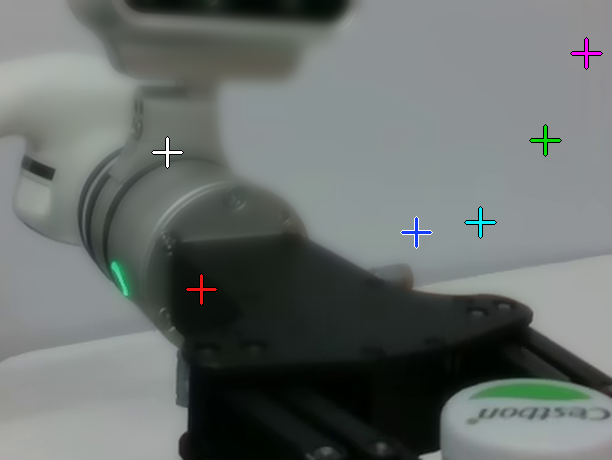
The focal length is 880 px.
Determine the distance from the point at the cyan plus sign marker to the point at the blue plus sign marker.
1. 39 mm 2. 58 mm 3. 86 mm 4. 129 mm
2
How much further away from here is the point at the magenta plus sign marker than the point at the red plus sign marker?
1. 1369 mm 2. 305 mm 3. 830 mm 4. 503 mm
4
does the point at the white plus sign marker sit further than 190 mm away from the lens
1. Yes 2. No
1
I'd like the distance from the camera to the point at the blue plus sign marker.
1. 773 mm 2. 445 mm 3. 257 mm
1
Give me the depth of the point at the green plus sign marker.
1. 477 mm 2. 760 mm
2
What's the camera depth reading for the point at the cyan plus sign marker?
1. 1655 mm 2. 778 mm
2
